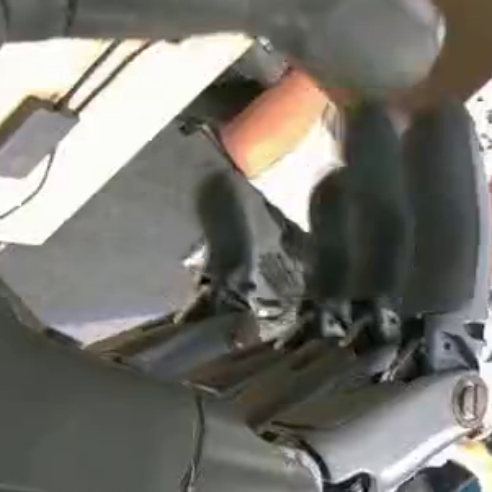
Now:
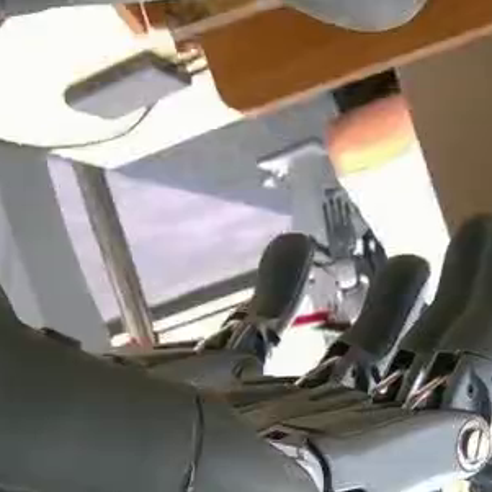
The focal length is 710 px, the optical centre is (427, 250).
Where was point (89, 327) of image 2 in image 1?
hidden
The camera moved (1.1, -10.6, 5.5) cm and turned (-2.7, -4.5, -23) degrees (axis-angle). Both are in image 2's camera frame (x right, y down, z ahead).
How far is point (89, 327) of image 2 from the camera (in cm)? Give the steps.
In image 1: hidden, so can't triangulate
Depth by eye ≈ 138.0 cm
